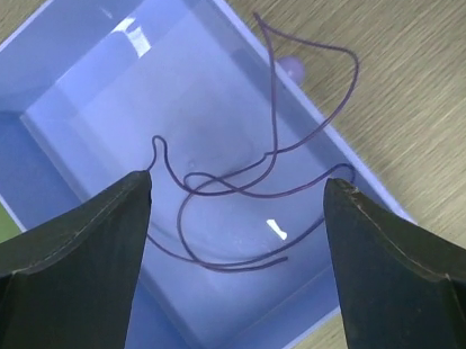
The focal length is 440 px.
Straight-line range from the fingertips to the blue box seen at (52, 119): two hundred twelve millimetres.
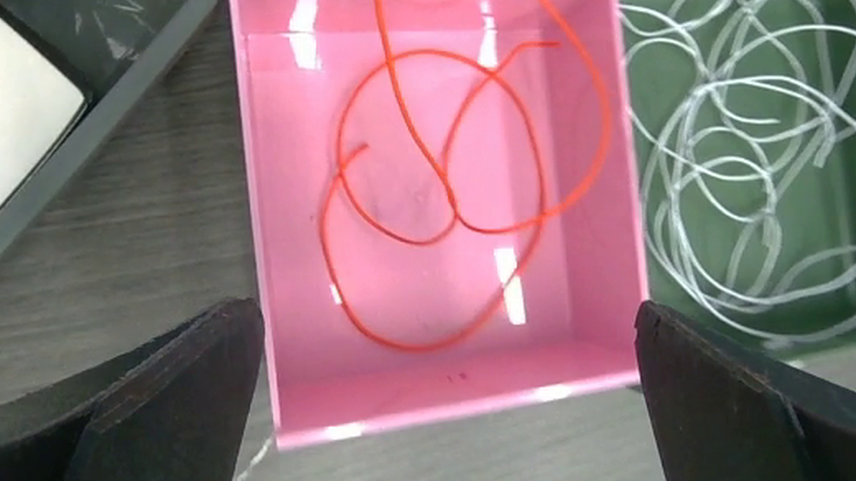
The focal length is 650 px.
Straight-line range from the fingertips to the square pink plastic bin seen at (272, 188): one hundred sixty-four millimetres.
